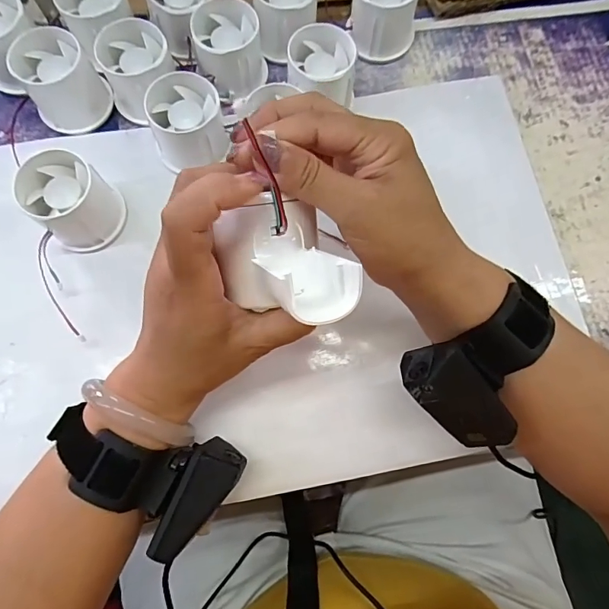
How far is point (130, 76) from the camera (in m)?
0.31
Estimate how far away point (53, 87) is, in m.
0.30
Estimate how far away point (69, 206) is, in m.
0.28
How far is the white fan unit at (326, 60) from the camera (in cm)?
33.6
